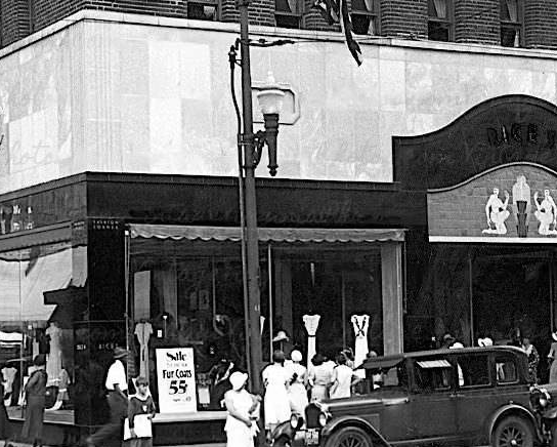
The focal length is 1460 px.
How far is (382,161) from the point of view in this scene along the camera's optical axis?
2877 centimetres

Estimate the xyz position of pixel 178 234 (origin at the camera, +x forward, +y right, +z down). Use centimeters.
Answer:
(2621, -179, 19)

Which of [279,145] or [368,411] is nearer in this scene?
[368,411]

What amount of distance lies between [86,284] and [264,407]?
500 cm

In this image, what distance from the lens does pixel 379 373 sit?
21353 millimetres

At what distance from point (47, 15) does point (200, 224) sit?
191 inches

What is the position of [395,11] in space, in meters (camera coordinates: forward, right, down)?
(29.10, 2.34, -4.22)

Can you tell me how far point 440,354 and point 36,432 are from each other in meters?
8.41

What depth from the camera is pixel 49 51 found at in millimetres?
26939

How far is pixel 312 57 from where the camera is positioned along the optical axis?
28084mm

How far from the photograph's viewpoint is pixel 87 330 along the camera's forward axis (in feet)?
83.9

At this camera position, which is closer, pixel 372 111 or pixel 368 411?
pixel 368 411

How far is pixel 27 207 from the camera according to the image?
27.6m

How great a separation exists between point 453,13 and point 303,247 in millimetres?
6097

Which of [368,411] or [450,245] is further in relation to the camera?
[450,245]

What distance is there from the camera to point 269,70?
90.7ft

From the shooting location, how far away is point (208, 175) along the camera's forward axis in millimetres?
26879

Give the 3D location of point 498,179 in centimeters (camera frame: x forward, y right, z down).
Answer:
(2990, 450, -89)

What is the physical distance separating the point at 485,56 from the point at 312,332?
273 inches

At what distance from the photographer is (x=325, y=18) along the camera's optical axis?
27.4 m

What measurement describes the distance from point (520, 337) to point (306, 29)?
25.3 ft
